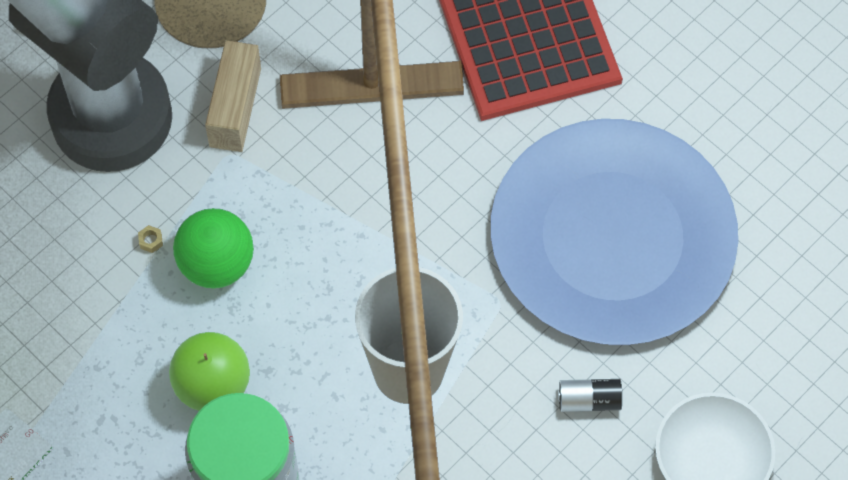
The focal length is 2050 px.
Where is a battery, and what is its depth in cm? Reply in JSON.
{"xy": [590, 395], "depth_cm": 166.7}
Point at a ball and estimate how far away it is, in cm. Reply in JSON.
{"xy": [213, 248], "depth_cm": 167.4}
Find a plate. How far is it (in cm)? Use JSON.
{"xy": [614, 231], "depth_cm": 174.9}
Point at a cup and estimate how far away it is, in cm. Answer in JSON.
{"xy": [387, 332], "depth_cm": 140.1}
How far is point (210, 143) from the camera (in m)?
1.774
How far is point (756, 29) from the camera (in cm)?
183.5
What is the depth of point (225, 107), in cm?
174.8
